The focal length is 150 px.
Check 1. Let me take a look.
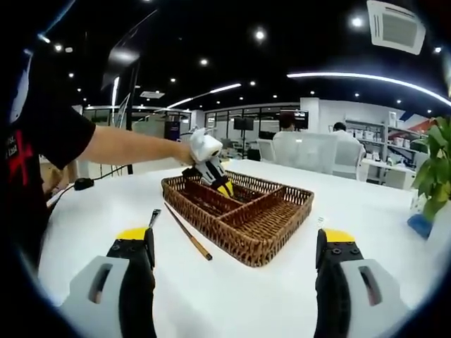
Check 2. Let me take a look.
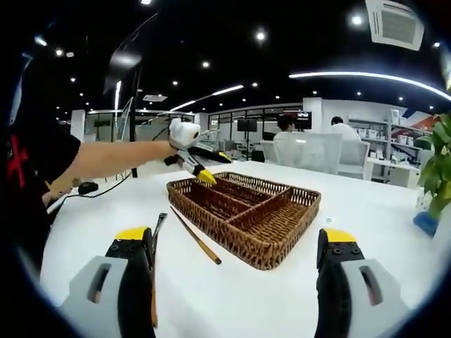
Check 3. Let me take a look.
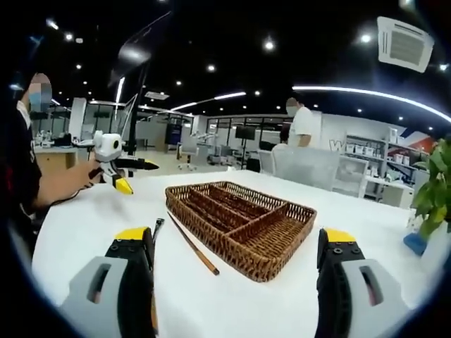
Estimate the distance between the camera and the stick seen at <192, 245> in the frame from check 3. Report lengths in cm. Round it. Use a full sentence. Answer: The stick seen at <192, 245> in the frame from check 3 appears at a camera distance of 24 cm.
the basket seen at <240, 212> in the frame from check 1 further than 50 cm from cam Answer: no
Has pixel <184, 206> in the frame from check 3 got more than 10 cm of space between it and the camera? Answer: yes
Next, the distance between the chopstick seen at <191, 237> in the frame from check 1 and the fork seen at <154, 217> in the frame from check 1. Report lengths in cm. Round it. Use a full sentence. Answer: The fork seen at <154, 217> in the frame from check 1 lies at a distance from the chopstick seen at <191, 237> in the frame from check 1 of about 11 cm.
